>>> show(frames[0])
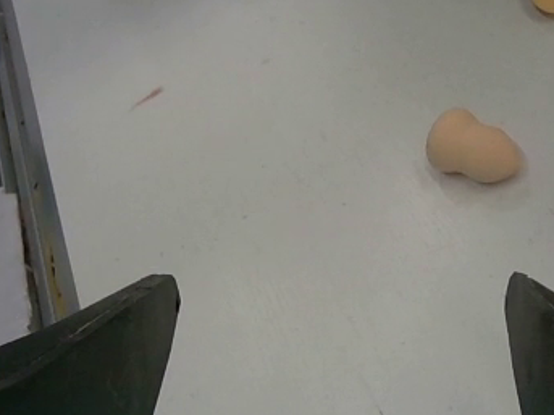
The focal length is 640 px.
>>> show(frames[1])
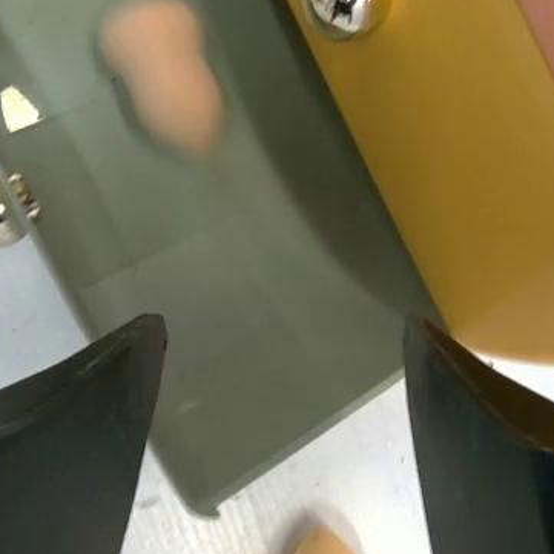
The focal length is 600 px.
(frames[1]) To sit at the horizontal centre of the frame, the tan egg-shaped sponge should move right.
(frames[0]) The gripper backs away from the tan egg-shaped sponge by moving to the left.
